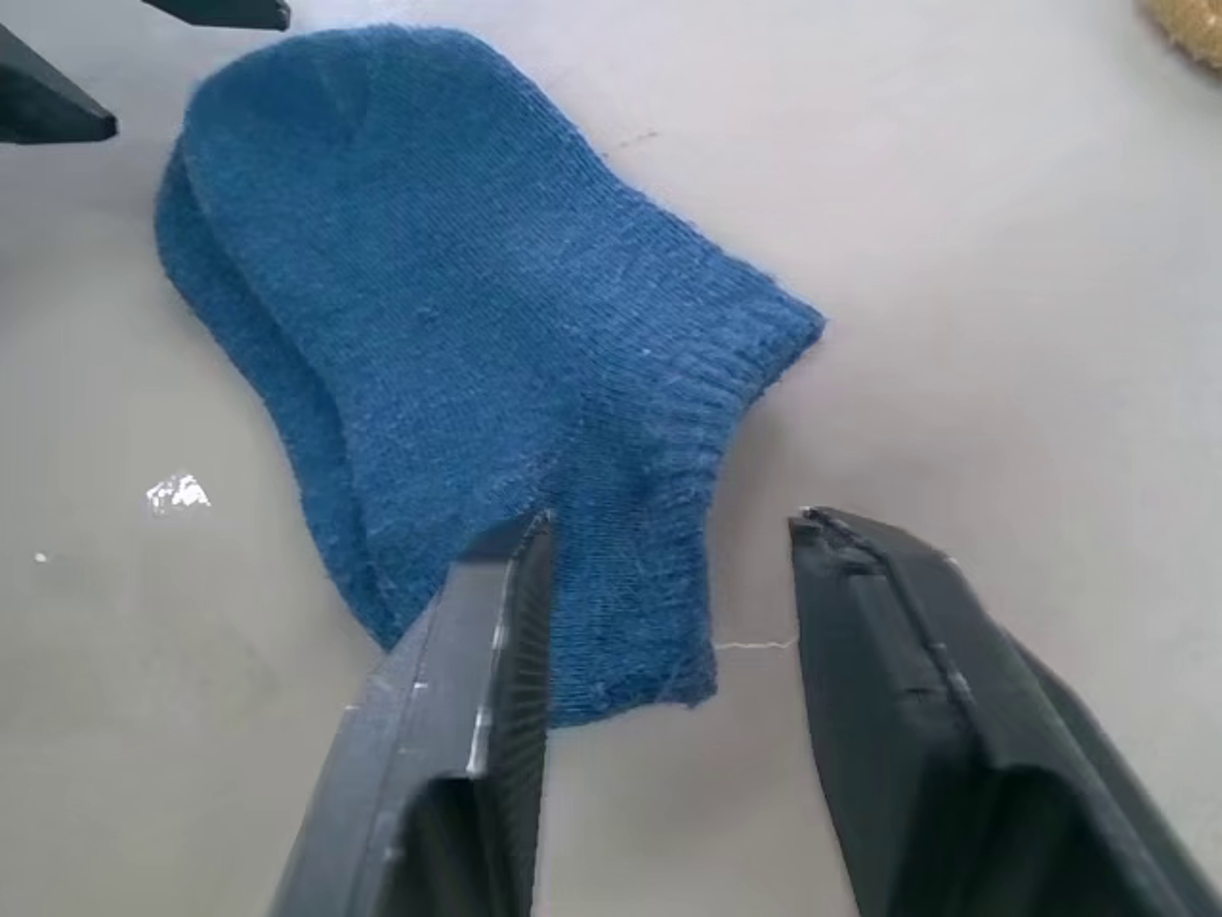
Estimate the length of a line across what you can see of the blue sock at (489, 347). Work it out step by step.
Physical span ≈ 9.0 cm
Opposite edges: (322, 554), (623, 184)
Apparent span = √((623 − 322)² + (554 − 184)²) = 477 px
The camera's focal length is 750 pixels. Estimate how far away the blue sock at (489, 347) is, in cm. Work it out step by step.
Depth = focal length × physical span ÷ apparent span = 750 × 9.0 ÷ 477 = 14.2 cm
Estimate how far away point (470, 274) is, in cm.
14.4
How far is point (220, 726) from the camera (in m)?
0.136
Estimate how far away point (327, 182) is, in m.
0.158
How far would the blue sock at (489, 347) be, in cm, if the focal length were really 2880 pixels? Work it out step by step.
Depth = focal length × physical span ÷ apparent span = 2880 × 9.0 ÷ 477 = 54.3 cm
